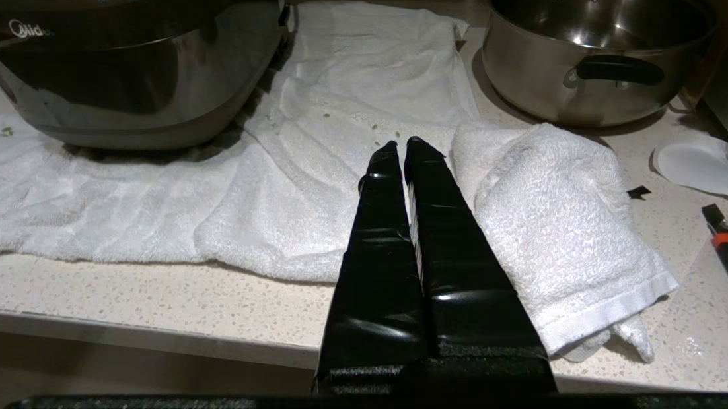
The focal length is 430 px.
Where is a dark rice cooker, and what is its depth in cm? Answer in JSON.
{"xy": [114, 33], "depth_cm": 35.2}
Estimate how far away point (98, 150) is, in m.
0.481
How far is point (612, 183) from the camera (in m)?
0.354
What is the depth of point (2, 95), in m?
0.607
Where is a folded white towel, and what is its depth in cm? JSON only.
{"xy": [564, 224], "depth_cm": 32.0}
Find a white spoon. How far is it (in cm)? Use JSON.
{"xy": [713, 167], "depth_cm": 45.3}
